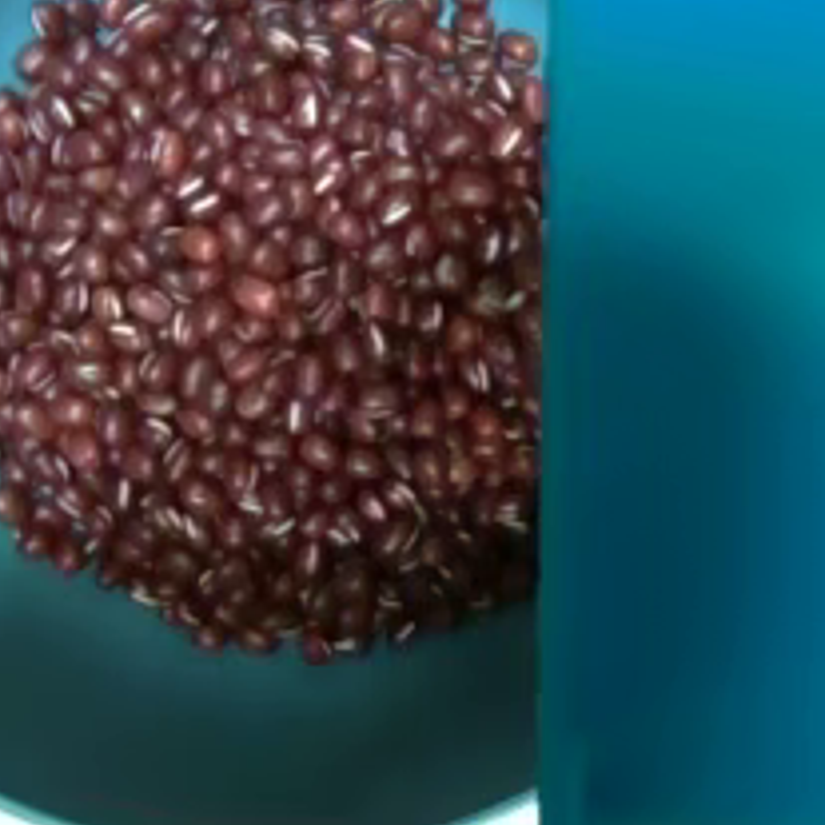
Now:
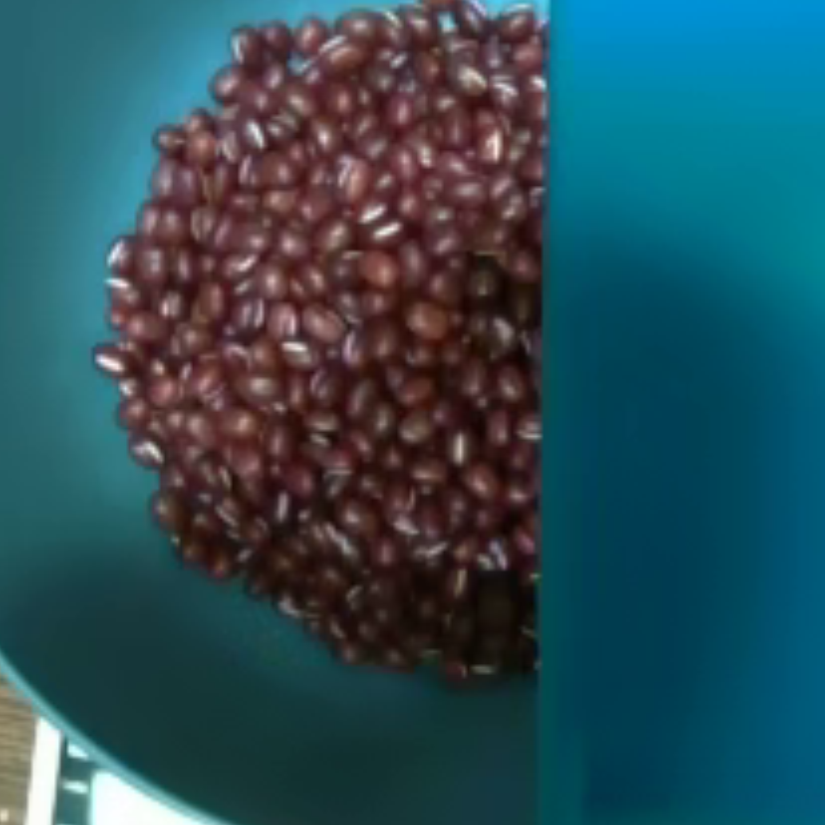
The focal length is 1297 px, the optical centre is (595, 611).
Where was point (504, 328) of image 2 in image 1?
[331, 296]
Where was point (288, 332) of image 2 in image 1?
[114, 315]
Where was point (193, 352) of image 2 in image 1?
[19, 342]
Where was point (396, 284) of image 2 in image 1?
[219, 259]
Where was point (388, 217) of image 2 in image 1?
[206, 189]
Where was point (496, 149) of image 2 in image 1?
[312, 114]
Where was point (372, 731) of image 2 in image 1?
[228, 717]
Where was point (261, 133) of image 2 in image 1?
[69, 110]
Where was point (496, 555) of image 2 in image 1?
[346, 529]
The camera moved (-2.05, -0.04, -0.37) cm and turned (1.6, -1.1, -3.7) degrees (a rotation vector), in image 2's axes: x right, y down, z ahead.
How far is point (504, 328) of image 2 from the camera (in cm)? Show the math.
In image 1: (331, 296)
Lens distortion: small
Corrected for the turn = (331, 296) rotated by (-1.6, 1.1, 3.7) degrees = (378, 320)
Disparity in x = 378 - 504 = -126 px
Pixels from centre = 378 - 595 = -217 px
Depth = (focal length · move right - pixels from centre · move ahead) / disparity = (1297 · (-2.05) - (-217) · (-0.37)) / (-126) = (-2658.85 - 80.29) / (-126) = -2739.14 / (-126) = 21.7 cm
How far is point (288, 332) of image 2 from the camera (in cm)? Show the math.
In image 1: (114, 315)
Lens distortion: small
Corrected for the turn = (114, 315) rotated by (-1.6, 1.1, 3.7) degrees = (164, 326)
Disparity in x = 164 - 288 = -124 px
Pixels from centre = 164 - 595 = -431 px
Depth = (focal length · move right - pixels from centre · move ahead) / disparity = (1297 · (-2.05) - (-431) · (-0.37)) / (-124) = (-2658.85 - 159.47) / (-124) = -2818.32 / (-124) = 22.7 cm
